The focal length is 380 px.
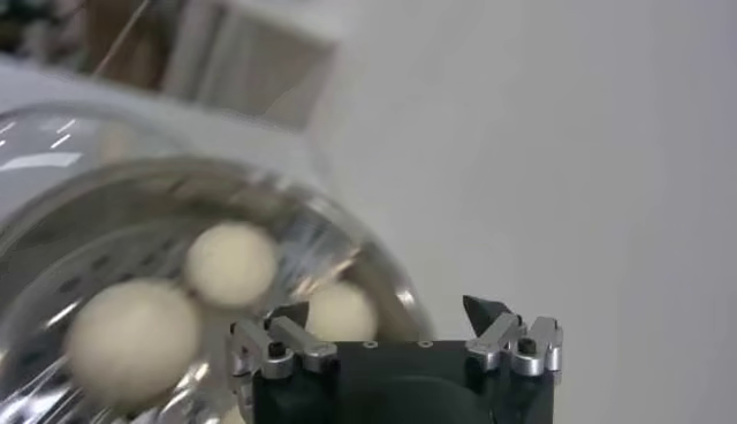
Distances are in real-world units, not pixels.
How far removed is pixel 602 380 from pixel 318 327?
0.323 m

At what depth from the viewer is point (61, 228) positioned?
25.3cm

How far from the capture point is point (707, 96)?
1.240ft

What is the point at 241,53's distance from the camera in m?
1.208

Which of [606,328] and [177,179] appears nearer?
[177,179]

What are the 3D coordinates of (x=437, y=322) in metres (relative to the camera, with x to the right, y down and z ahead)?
(0.100, 0.157, 0.581)

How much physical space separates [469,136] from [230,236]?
396mm

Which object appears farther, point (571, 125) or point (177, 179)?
point (571, 125)

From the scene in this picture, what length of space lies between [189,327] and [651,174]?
1.532 ft

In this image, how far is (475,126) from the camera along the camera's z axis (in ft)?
1.883

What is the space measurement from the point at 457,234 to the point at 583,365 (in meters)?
0.232

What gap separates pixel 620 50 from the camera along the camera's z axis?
0.441 metres

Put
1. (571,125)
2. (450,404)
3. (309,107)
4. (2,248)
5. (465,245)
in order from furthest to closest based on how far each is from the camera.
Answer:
(309,107) → (465,245) → (571,125) → (2,248) → (450,404)

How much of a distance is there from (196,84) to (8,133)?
908mm

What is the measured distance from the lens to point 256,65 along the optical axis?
1.157 meters

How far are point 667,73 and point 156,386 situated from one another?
55.3 centimetres

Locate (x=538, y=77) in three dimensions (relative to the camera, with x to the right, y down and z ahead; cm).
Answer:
(22.6, -19.1, 51.0)

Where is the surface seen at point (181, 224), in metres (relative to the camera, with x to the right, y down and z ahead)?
(-0.174, 0.005, 0.346)

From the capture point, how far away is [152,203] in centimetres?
31.5

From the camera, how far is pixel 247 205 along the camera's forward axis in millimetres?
368

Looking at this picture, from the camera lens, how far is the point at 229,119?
2.575 ft

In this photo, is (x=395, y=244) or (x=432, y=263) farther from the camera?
(x=395, y=244)

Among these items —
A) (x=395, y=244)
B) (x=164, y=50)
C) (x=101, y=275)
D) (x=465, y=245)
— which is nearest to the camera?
(x=101, y=275)
